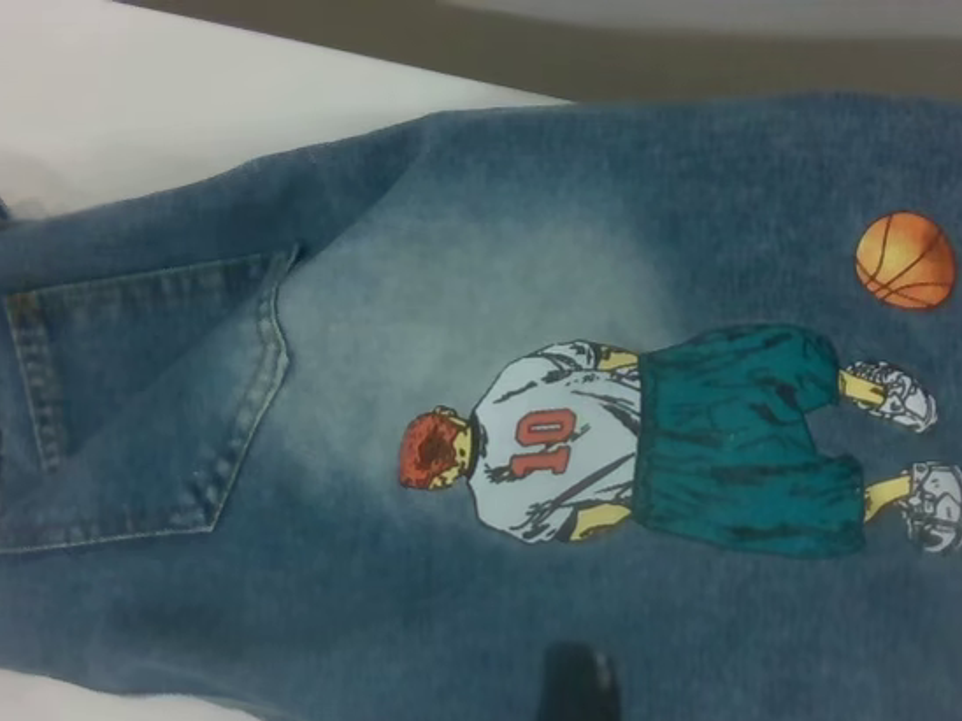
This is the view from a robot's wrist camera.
width of the orange basketball?
=> 25 mm.
Let me know the depth of the patch pocket.
=> 351 mm.
